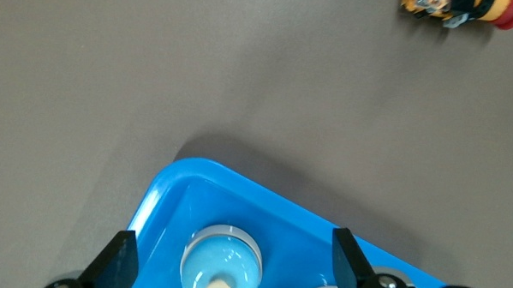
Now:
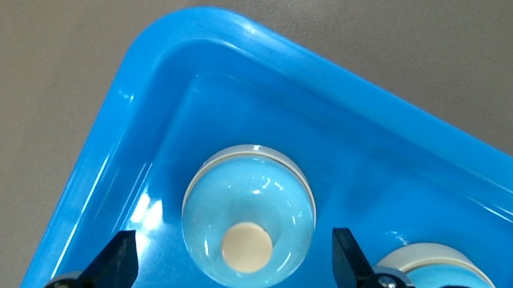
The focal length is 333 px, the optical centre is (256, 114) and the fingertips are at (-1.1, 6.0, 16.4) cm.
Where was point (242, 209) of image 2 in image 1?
[217, 270]
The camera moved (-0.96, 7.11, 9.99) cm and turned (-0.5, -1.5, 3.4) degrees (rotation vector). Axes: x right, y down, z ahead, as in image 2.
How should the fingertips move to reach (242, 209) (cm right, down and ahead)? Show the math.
Same point in image 1: (217, 270)
Lens distortion: small
With the camera's turn undone = (217, 270) rotated by (0.5, 1.5, -3.4) degrees = (235, 268)
Parallax in y = 268 - 209 = 59 px
Pixels from centre = 268 - 114 = 154 px
Depth = (focal length * move down - pixels from centre * move ahead) / parallax = (333 * 7.11 - 154 * 9.99) / 59 = (2367.63 - 1538.46) / 59 = 829.17 / 59 = 14.1 cm
Right of the camera = (x - centre x) * depth / focal length = (242 - 256) * 14.1 / 333 = -0.6 cm
Down from the camera = (y - centre y) * depth / focal length = (209 - 114) * 14.1 / 333 = 4.0 cm
From the fingertips = (right, down, depth) - fingertips = (-0.6, 4.0, 14.1) - (-1.1, 6.0, 16.4) = (0.5, -2.0, -2.3) cm
Between the fingers? no
